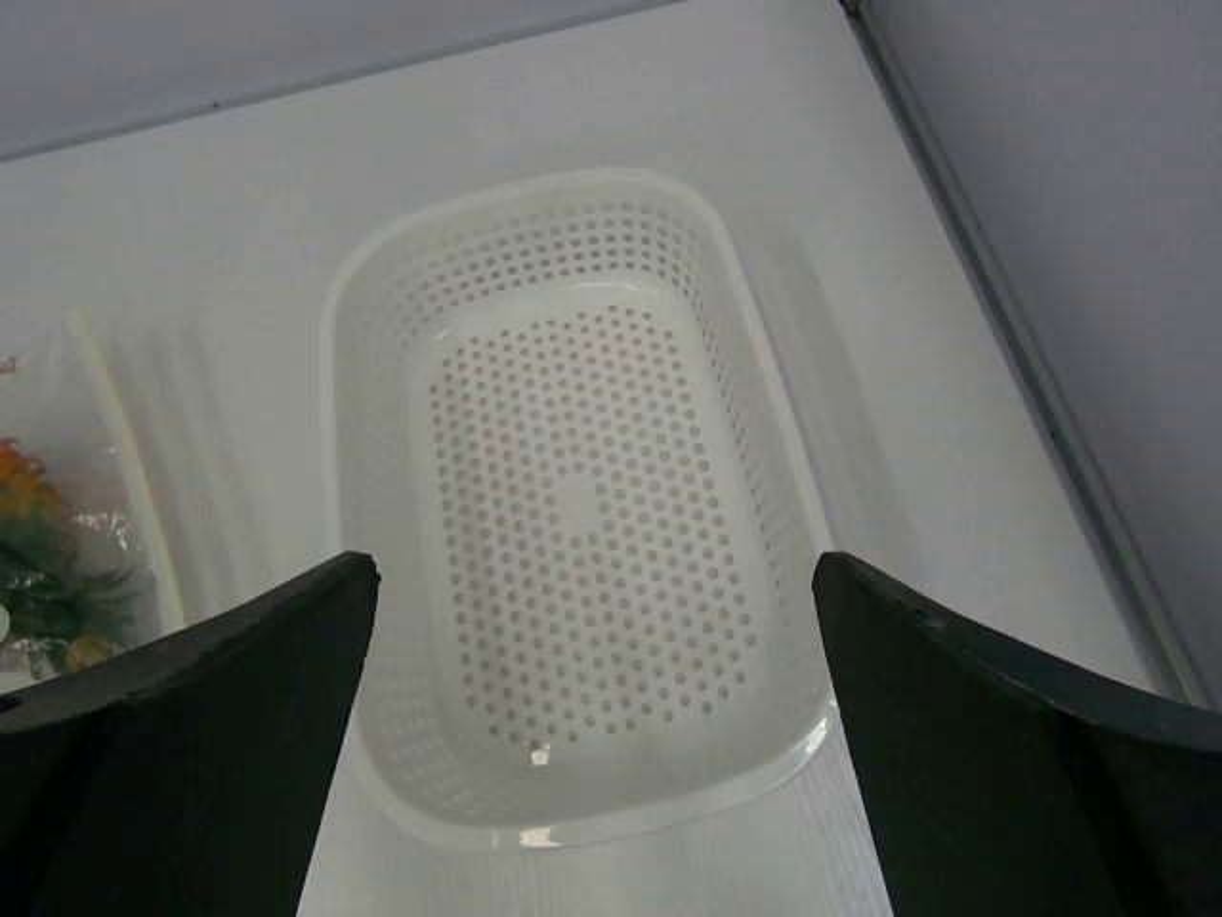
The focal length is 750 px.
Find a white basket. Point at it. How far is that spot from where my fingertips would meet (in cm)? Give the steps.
Where the fingertips would meet: at (592, 566), depth: about 14.9 cm
White basket: at (569, 476), depth: about 46.4 cm
Forward = object depth - fingertip depth = 46.4 - 14.9 = 31.5 cm
Right of the fingertips: about -2.2 cm
Down from the fingertips: about -1.3 cm
Distance = sqrt(forward^2 + right^2 + down^2) = sqrt(31.5^2 + (-2.2)^2 + (-1.3)^2) = 31.6 cm
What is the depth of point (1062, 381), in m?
0.46
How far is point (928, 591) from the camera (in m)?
0.42
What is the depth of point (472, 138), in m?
0.59
